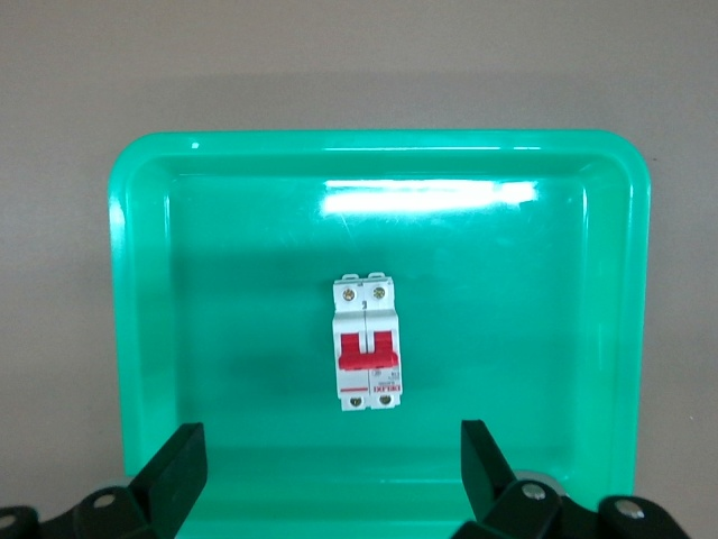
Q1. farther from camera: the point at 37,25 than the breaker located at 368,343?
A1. Yes

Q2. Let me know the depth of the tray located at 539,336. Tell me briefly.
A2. Looks like 11.8in.

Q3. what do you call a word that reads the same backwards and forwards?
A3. a palindrome

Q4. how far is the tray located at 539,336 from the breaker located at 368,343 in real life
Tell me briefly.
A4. It comes to 5.3in.

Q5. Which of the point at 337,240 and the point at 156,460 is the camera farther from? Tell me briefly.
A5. I'd go with the point at 337,240.

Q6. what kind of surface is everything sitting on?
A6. it's all on a plain grayish-beige surface.

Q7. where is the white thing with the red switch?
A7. it's lying inside the green tray.

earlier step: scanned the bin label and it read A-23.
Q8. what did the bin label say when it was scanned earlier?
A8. the bin label said A-23.

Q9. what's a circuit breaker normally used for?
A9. cutting off electrical power

